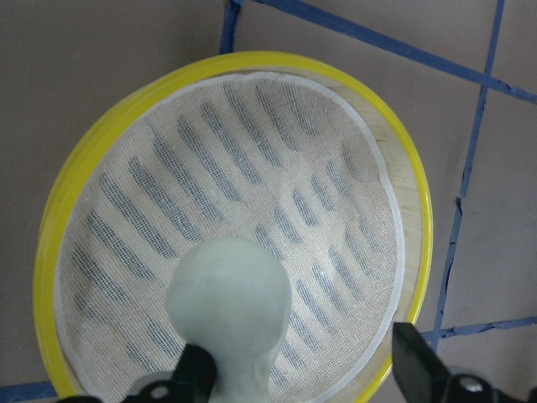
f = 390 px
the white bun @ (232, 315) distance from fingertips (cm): 3.1
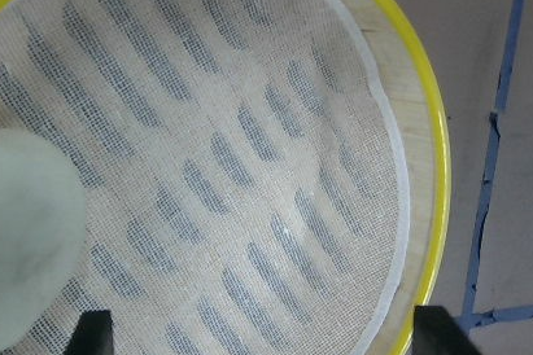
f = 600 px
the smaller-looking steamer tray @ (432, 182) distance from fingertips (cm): 13.6
